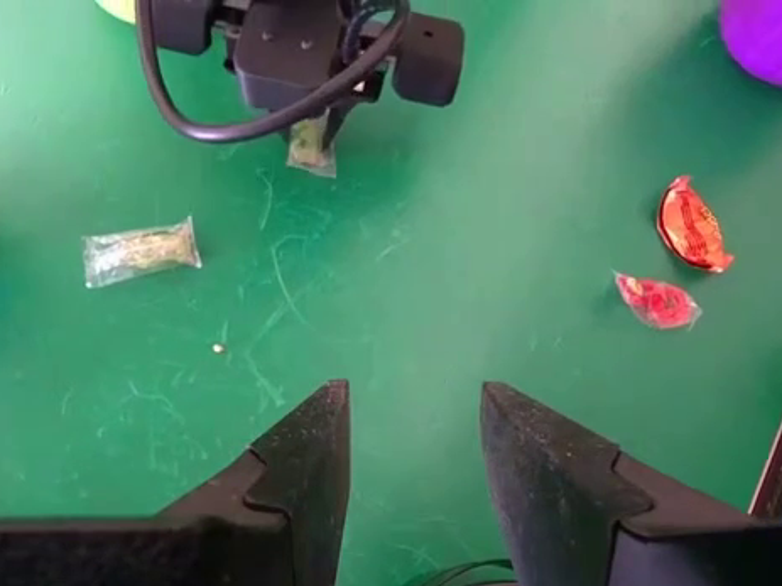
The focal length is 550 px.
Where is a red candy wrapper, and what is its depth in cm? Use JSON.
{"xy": [688, 225], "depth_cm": 40.5}
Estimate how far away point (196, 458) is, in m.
0.35
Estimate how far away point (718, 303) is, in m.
0.41
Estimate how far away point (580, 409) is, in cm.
37.9
